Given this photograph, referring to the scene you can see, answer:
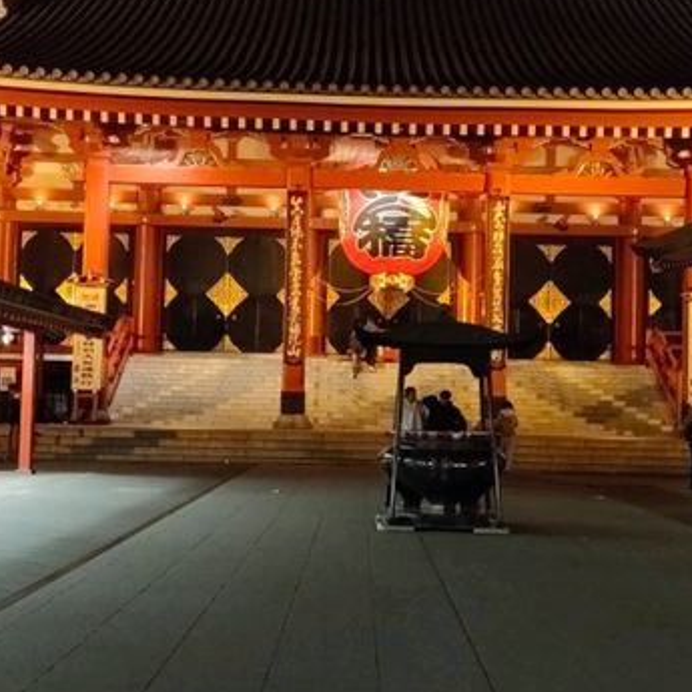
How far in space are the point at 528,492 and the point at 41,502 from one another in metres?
6.11

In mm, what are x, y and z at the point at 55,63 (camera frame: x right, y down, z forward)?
(-4623, -4501, 18851)

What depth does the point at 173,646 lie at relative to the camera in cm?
613

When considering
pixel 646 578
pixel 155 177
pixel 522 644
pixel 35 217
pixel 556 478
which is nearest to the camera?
pixel 522 644

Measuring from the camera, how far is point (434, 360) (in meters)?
11.9

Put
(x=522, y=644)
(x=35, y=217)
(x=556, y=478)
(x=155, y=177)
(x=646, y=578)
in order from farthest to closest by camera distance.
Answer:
(x=35, y=217) > (x=155, y=177) > (x=556, y=478) > (x=646, y=578) > (x=522, y=644)

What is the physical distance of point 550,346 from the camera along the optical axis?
2531cm

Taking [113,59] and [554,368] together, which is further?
[554,368]

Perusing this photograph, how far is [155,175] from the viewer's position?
68.4ft

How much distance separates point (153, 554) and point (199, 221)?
16.7 meters

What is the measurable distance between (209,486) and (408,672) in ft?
30.8

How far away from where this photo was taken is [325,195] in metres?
25.1

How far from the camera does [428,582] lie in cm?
822

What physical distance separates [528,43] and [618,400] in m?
6.73

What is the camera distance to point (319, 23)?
21.6 m

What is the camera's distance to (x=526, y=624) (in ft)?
22.4

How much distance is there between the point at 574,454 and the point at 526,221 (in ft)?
25.5

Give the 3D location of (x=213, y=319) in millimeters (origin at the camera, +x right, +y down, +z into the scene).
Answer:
(-2828, -562, 25368)

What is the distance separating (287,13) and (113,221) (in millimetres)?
6292

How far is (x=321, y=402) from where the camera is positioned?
21.6m

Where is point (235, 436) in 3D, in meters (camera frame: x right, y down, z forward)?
(-1.83, 1.50, 19.77)

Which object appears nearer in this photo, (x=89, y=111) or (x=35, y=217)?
(x=89, y=111)

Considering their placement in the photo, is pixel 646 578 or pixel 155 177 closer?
pixel 646 578
